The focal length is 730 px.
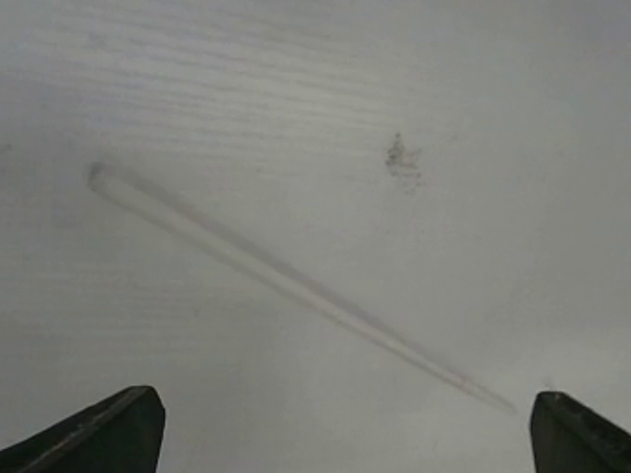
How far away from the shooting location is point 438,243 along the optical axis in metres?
0.288

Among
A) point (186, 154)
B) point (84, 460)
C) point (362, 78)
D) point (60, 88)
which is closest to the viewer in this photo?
point (84, 460)

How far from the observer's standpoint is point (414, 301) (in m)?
0.289

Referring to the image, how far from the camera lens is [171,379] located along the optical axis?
0.784ft

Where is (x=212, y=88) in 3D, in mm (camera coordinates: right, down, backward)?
(-30, -43, -220)

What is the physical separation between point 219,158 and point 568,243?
0.183 meters

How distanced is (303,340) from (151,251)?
6.9 centimetres

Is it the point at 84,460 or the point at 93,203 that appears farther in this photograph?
the point at 93,203

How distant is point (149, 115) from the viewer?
0.698 feet

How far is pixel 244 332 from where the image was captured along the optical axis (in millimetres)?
249

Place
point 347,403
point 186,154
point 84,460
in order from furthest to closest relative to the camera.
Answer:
point 347,403 > point 186,154 > point 84,460

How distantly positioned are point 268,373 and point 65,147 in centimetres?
10.5

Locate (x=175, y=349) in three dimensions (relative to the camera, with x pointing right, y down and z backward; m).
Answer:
(-0.045, 0.037, -0.237)

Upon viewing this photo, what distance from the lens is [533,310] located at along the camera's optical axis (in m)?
0.333

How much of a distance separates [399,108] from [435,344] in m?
0.102

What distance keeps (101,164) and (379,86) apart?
9.7 centimetres

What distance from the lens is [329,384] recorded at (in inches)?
10.90

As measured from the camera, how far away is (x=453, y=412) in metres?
0.322

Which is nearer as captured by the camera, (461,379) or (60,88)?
(60,88)

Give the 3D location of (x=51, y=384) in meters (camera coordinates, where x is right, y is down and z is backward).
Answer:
(-0.078, 0.044, -0.218)

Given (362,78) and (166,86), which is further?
(362,78)

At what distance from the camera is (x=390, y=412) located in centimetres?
29.9

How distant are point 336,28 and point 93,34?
2.98 inches
